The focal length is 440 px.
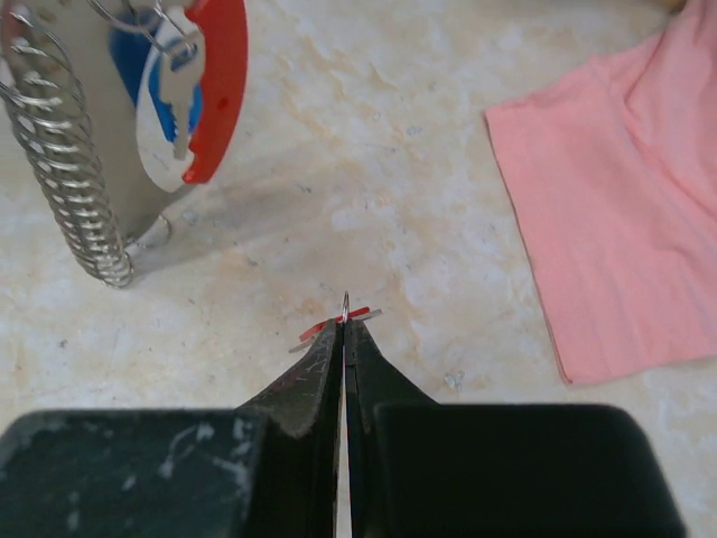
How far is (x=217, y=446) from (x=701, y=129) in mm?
364

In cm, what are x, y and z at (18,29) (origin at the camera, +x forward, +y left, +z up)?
(11.3, 8.8, 6.3)

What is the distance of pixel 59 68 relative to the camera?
0.405 feet

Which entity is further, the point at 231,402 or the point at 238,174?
the point at 238,174

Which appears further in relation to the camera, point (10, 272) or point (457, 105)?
point (457, 105)

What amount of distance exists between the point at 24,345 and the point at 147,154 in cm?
11.9

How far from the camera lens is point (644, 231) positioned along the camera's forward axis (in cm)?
27.5

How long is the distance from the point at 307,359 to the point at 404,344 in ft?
0.464

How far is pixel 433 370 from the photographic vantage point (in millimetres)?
241

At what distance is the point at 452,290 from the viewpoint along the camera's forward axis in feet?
0.834

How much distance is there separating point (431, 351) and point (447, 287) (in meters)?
0.038

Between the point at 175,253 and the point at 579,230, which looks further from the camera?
the point at 579,230

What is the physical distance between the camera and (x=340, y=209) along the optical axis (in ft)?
0.845

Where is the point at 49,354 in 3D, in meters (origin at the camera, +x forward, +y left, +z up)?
(0.215, 0.153, -0.041)

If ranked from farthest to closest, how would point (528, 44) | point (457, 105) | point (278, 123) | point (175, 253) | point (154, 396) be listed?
point (528, 44) → point (457, 105) → point (278, 123) → point (175, 253) → point (154, 396)

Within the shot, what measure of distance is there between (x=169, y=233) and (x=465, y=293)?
0.170 metres

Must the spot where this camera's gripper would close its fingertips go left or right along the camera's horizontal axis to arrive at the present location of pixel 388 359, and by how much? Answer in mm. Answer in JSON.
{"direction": "right", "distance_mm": 20}

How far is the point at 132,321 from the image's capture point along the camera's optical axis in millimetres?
225

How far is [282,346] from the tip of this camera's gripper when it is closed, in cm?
9.3

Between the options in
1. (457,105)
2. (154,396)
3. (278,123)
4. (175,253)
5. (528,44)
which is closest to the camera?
(154,396)

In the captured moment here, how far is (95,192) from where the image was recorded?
0.542 feet

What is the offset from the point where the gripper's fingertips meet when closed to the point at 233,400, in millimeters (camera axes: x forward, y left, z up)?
(73, 60, -45)

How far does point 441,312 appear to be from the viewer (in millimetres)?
250

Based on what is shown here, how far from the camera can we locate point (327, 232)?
9.95 inches

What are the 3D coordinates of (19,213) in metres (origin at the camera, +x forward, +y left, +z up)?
(0.231, 0.181, 0.032)

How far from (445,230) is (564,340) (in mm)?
94

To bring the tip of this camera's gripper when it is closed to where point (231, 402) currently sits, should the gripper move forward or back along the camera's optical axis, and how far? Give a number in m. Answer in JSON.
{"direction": "forward", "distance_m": 0.073}
